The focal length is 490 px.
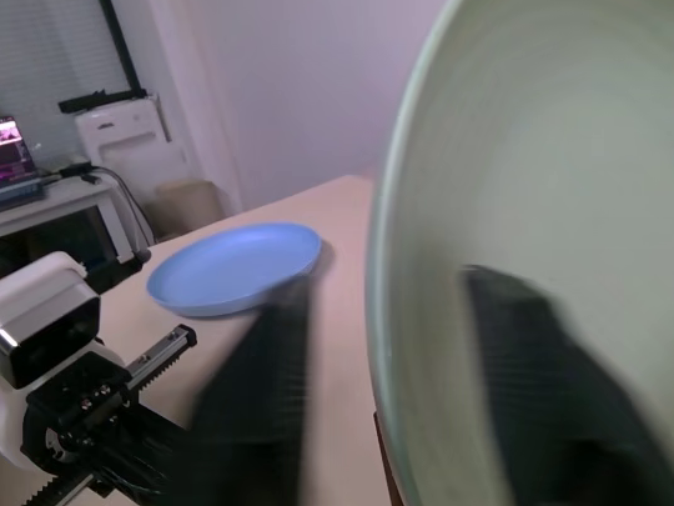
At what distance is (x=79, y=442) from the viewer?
218 mm

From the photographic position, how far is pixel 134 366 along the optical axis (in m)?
0.243

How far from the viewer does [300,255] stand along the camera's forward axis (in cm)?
57.6

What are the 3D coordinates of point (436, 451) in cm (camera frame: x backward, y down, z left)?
(-9.0, 3.7, -1.8)

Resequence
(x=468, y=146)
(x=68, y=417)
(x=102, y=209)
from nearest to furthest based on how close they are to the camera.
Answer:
(x=468, y=146) < (x=68, y=417) < (x=102, y=209)

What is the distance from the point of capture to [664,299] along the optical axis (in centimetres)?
15.0

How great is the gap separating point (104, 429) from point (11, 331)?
6.4cm

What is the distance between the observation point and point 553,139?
0.439 ft

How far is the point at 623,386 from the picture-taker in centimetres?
7.0

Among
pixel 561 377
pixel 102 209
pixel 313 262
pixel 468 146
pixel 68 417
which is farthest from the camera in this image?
pixel 102 209

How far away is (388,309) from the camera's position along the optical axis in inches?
3.13

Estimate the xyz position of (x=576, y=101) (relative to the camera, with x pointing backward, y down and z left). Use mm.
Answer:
(-135, -42, -66)

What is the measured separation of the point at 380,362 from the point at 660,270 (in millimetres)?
118

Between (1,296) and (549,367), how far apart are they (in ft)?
0.662

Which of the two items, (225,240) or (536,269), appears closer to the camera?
(536,269)

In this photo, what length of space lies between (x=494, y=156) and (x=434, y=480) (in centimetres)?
7.7

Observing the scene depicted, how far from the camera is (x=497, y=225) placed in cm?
11.8

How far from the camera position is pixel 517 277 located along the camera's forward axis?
85 millimetres

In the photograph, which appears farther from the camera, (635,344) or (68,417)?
(68,417)

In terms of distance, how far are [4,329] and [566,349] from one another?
0.652ft

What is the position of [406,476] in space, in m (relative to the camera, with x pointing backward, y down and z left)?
(-0.082, 0.037, -0.012)

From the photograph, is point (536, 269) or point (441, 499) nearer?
point (441, 499)
